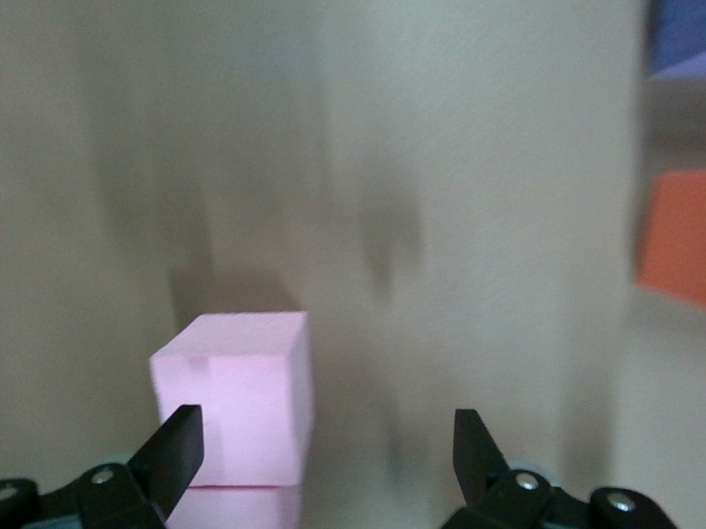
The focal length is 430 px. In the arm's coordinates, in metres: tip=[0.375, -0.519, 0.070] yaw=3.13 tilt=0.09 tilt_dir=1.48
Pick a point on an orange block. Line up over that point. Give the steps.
Orange block: pixel (673, 259)
Spot straight below the gripper: (339, 356)
Gap right in the picture ≈ 0.164 m
Gap up in the picture ≈ 0.055 m
Picture right, in the arm's axes = (cos(yaw), sin(yaw)) = (cos(3.13), sin(3.13)) = (-1.000, 0.012)
Picture up, in the arm's axes = (-sin(yaw), cos(yaw)) = (-0.012, -1.000)
Move = gap right × picture right + gap up × picture up = 0.164 × (-1.000, 0.012) + 0.055 × (-0.012, -1.000) = (-0.165, -0.053) m
Goal = tip + move = (0.375, -0.519) + (-0.165, -0.053) = (0.210, -0.572) m
Distance to move = √((-0.165)² + (-0.053)²) = 0.173 m
Lined up before the move (within 0.02 m)? 0.173 ≥ 0.02, so no
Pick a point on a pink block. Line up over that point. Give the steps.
Pink block: pixel (241, 366)
Spot straight below the gripper: (339, 356)
Gap right in the picture ≈ -0.037 m
Gap up in the picture ≈ 0.020 m, after correcting for the viewing angle (in raw pixels, the point is below the landing spot)
Picture right, in the arm's axes = (cos(yaw), sin(yaw)) = (cos(3.13), sin(3.13)) = (-1.000, 0.012)
Picture up, in the arm's axes = (-sin(yaw), cos(yaw)) = (-0.012, -1.000)
Move = gap right × picture right + gap up × picture up = -0.037 × (-1.000, 0.012) + 0.020 × (-0.012, -1.000) = (0.037, -0.020) m
Goal = tip + move = (0.375, -0.519) + (0.037, -0.020) = (0.412, -0.539) m
Distance to move = √(0.037² + (-0.020)²) = 0.042 m
Lined up before the move (within 0.02 m)? 0.042 ≥ 0.02, so no
